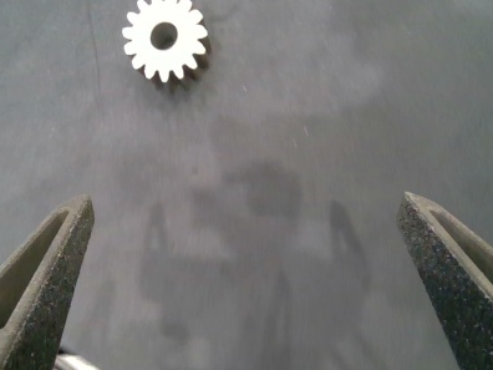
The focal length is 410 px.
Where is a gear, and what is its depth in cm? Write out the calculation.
Position in the image: (166, 35)
Opposite edges: (128, 41), (207, 41)
Apparent size = 207 - 128 = 79 px
True size ~ 4.3 cm
Depth = focal length * true size / apparent size = 410 * 4.3 / 79 = 22.3 cm
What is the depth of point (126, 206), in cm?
23.6
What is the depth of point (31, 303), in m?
0.08
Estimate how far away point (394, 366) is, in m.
0.23
